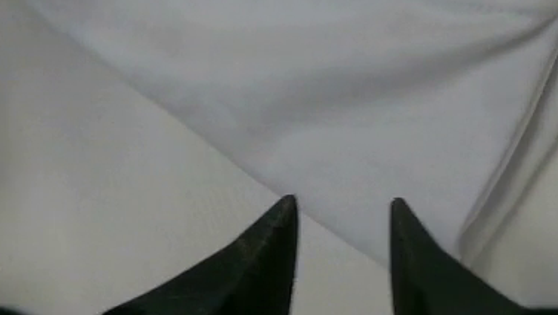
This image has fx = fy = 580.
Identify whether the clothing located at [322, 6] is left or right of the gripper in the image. Left.
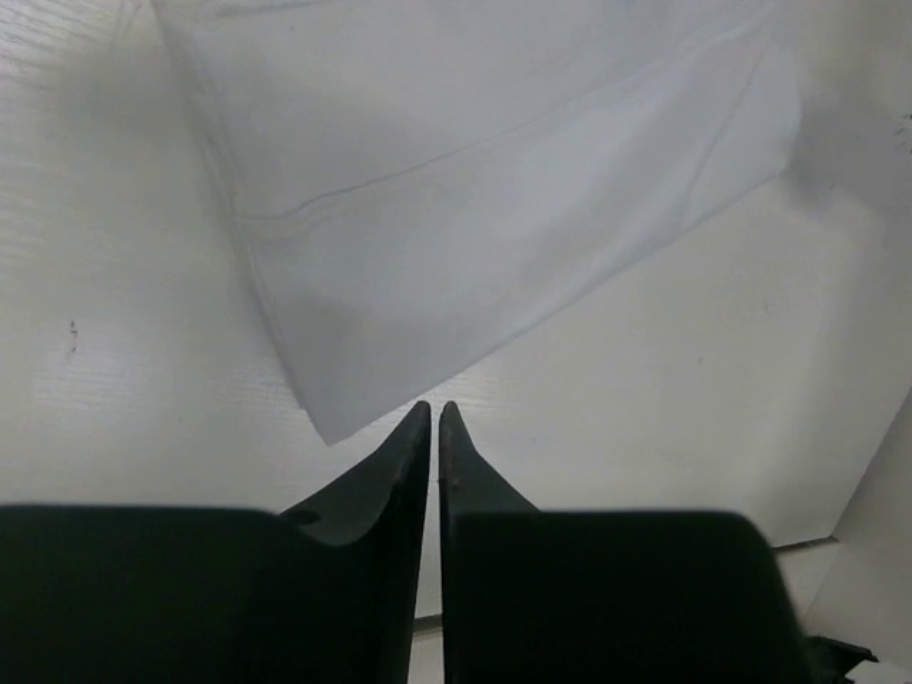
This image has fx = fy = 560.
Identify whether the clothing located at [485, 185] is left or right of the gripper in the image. Right.
